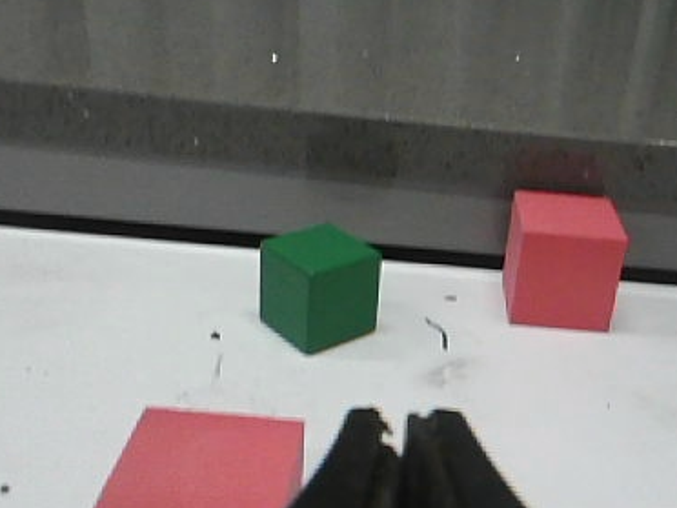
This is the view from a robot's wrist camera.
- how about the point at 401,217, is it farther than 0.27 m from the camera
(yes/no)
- yes
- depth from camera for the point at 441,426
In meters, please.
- 0.109 m
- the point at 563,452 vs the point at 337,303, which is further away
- the point at 337,303
